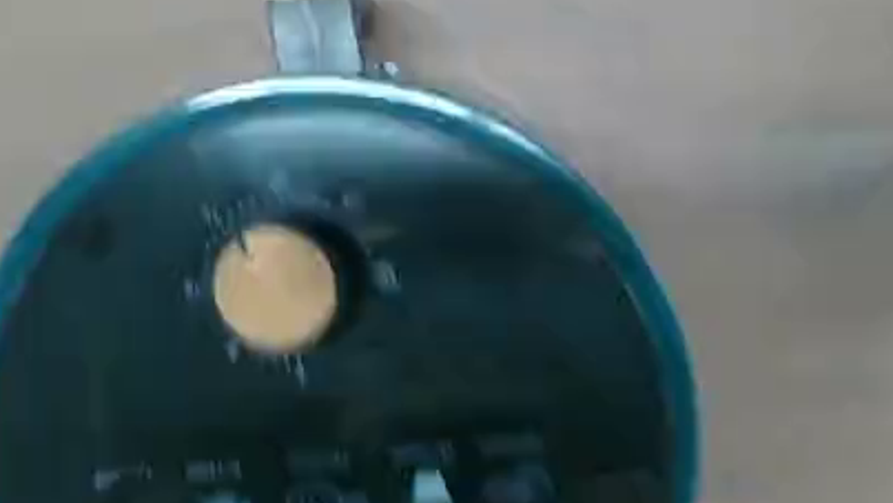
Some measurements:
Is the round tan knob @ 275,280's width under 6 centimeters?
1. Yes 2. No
1

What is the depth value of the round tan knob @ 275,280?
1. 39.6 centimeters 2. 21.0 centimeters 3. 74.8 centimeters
2

